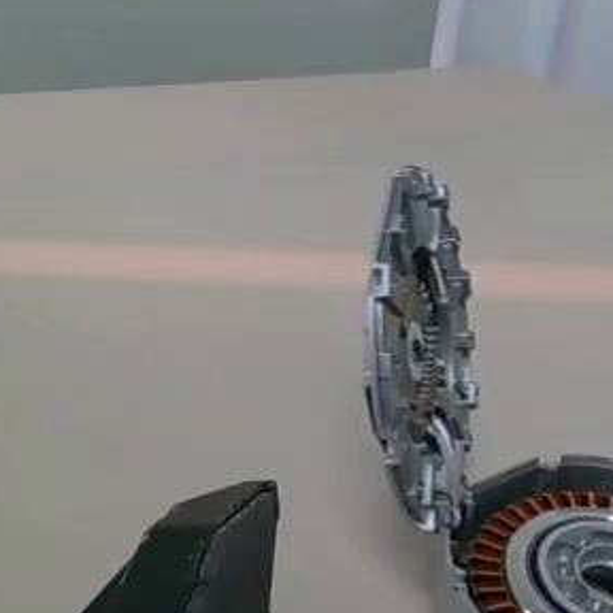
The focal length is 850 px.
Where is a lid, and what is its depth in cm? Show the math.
Position in the image: (418, 356)
Opposite edges: (421, 169), (421, 528)
Size in the image = 528 - 169 = 359 px
Physical size ≈ 6.8 cm
Depth = focal length × physical size / size in the image = 850 × 6.8 / 359 = 16.1 cm
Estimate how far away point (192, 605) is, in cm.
7.0
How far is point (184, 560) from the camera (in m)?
0.07
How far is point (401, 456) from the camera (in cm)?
14.3
